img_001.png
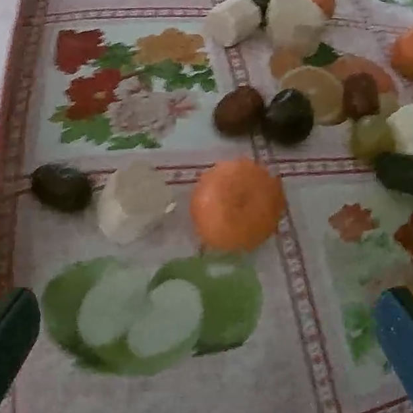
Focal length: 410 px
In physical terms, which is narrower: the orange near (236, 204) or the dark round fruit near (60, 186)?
the dark round fruit
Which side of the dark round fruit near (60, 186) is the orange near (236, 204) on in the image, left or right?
right
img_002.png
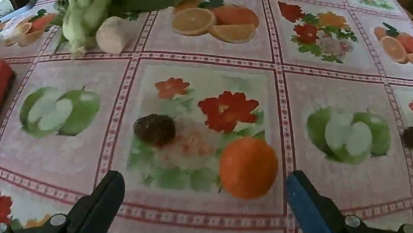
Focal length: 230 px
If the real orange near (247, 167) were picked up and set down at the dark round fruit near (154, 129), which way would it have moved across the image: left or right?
left
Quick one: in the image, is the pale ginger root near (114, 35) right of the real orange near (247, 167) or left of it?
left
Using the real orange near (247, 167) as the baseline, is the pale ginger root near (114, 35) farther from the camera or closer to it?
farther
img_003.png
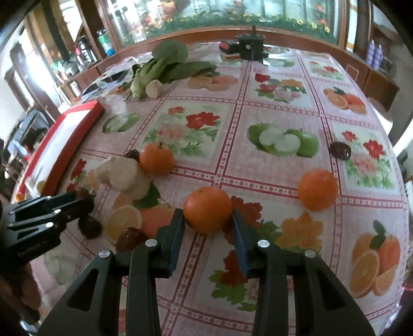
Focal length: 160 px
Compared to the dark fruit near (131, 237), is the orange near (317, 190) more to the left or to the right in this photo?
right
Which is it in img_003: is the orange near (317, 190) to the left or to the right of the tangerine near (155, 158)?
right
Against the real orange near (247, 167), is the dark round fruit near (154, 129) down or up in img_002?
up
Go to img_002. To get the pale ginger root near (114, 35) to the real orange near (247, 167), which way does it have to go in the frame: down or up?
down
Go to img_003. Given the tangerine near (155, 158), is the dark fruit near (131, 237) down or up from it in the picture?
down
